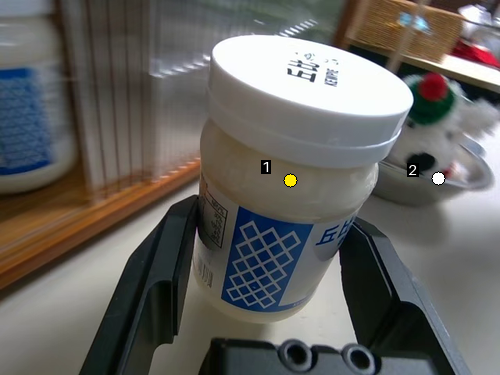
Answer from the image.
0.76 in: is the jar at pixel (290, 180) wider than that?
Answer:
yes
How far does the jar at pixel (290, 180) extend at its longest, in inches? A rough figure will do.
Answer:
Somewhere around 4 in.
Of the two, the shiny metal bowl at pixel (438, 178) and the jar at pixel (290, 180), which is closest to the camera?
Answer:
Pretty sure it's the jar.
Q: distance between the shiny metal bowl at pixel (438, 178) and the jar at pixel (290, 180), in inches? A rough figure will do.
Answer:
About 8 in.
